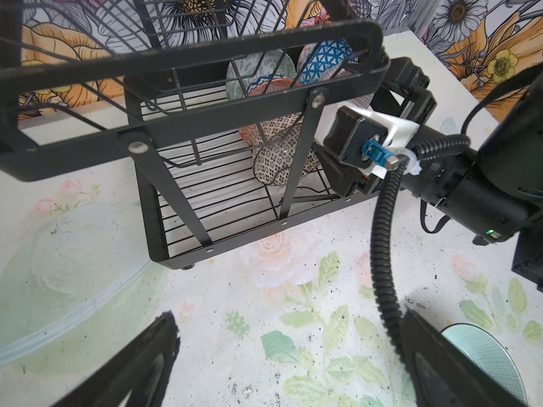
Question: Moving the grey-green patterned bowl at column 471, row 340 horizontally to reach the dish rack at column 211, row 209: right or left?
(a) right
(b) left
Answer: (b)

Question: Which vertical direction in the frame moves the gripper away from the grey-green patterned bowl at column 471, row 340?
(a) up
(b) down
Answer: (a)

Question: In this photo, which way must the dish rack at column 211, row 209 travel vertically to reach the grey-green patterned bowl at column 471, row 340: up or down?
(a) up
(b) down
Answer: (b)

